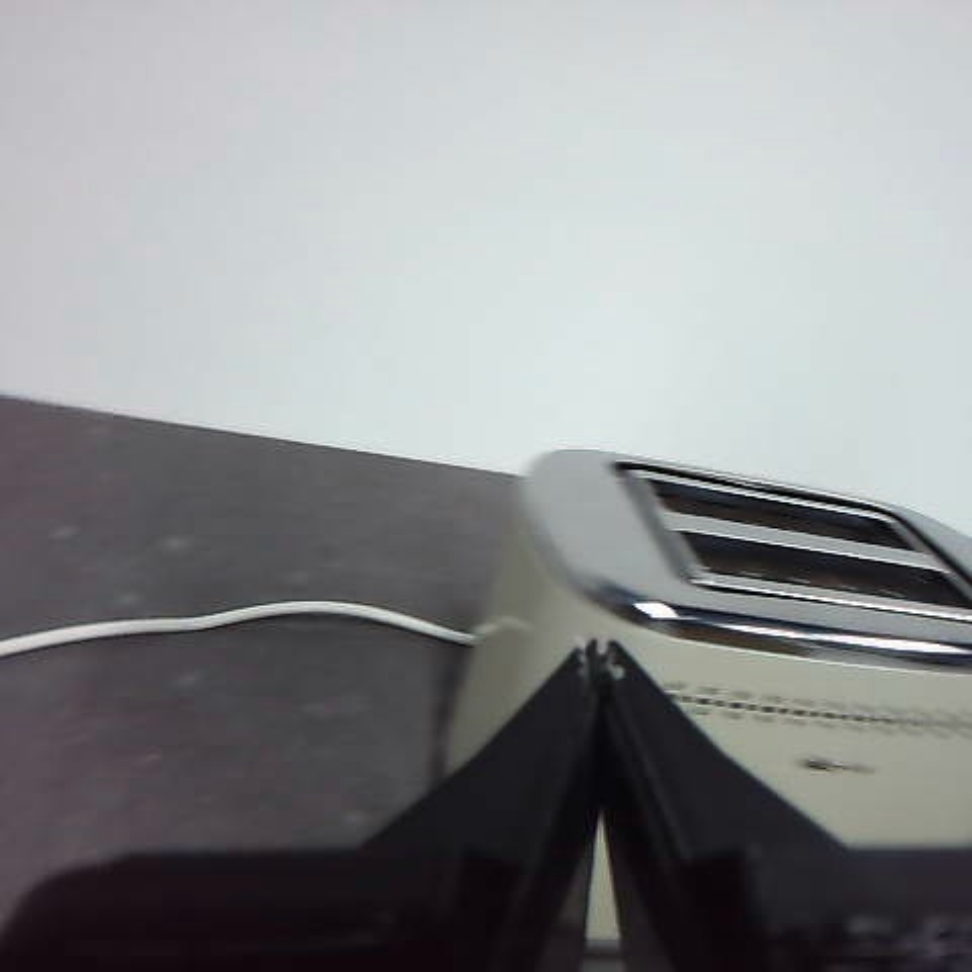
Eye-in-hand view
<question>Ignoring left-right and up-down, how far ahead of the fingers along the gripper's pointing direction is the toaster seen at <786, 649>? Tell me briefly.</question>
<answer>17.2 cm.</answer>
<question>How far left/right must the TCP travel to sit in line with the toaster seen at <786, 649>? Answer in a sentence.</question>
<answer>It comes to 6.7 cm right.</answer>
